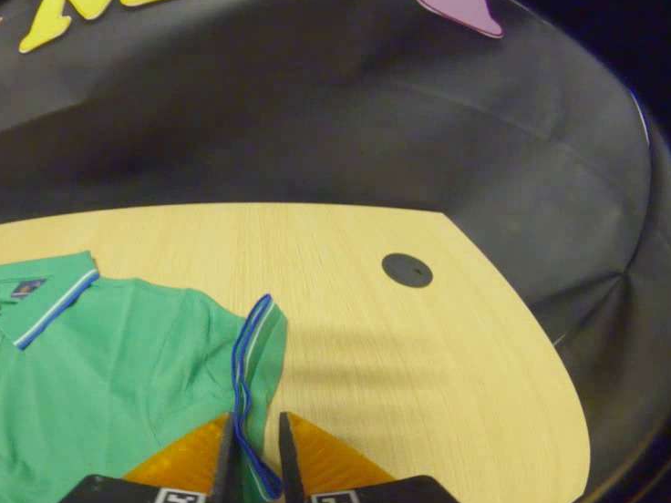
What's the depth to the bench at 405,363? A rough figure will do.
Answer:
I'd say 19 cm.
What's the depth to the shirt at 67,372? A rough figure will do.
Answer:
I'd say 11 cm.
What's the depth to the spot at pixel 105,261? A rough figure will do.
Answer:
I'd say 21 cm.
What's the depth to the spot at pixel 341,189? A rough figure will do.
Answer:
I'd say 40 cm.
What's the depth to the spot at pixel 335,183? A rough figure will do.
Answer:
I'd say 39 cm.
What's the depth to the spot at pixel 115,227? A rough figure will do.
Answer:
I'd say 26 cm.
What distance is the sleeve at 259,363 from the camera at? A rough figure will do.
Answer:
I'd estimate 16 cm.
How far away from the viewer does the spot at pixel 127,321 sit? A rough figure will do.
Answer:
About 16 cm from the camera.
